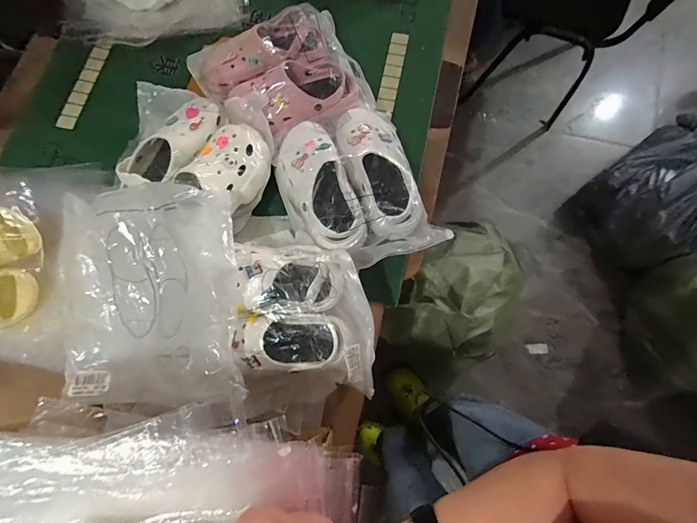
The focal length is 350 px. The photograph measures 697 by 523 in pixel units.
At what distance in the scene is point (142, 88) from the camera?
0.727m

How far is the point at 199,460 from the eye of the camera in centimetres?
35.7

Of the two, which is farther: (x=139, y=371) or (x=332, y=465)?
(x=139, y=371)

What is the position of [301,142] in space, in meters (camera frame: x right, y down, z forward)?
(-0.089, -0.222, 0.664)

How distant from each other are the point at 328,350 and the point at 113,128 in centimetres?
70.3

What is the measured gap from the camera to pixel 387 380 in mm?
1296

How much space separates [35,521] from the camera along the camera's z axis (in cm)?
32.9

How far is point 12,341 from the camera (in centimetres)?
65.4

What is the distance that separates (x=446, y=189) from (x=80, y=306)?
51.15 inches

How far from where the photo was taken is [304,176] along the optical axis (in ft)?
2.089

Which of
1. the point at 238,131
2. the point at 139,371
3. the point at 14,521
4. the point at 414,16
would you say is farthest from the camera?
the point at 414,16

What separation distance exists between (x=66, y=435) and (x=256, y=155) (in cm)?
49.6

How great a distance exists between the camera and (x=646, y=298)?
1255mm

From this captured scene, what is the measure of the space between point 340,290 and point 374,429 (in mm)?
833

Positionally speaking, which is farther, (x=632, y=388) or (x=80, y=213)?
(x=632, y=388)

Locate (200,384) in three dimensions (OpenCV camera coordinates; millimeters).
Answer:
(-230, 191, 551)

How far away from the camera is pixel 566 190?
1.520 meters

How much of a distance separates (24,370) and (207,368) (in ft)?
1.201

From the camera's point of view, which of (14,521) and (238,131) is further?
(238,131)

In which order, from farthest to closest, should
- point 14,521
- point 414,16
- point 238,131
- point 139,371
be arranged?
point 414,16, point 238,131, point 139,371, point 14,521

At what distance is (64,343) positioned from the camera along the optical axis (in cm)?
62.1

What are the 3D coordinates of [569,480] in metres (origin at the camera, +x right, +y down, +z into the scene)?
(0.192, 0.191, 0.308)

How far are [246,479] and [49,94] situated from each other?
94.0 centimetres
